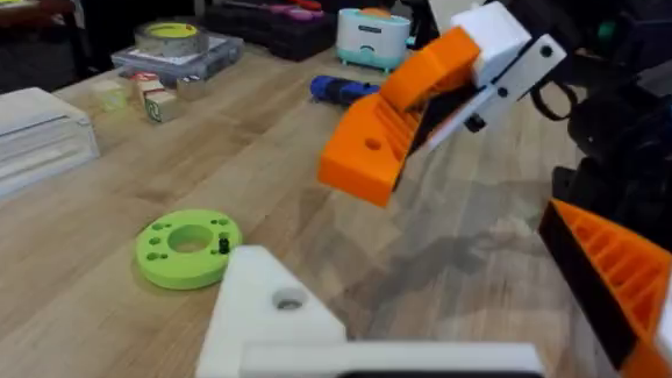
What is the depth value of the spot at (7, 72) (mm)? roughly 2719mm
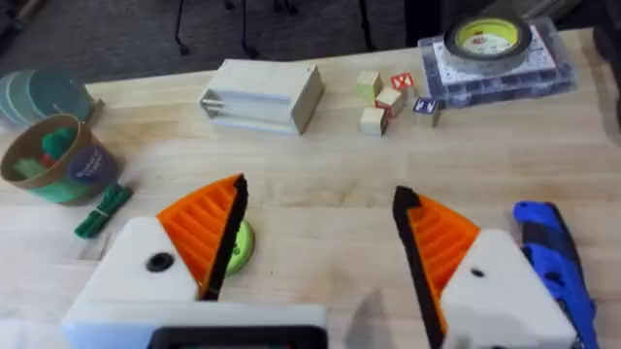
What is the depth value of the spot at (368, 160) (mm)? roughly 510mm
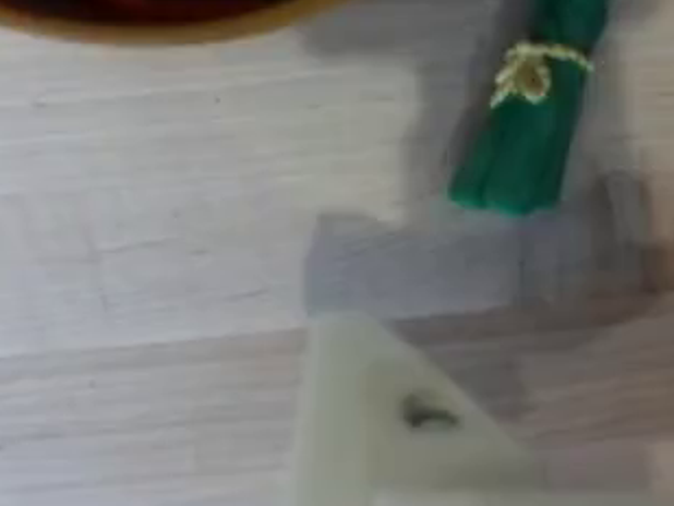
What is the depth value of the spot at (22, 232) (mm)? roughly 234mm
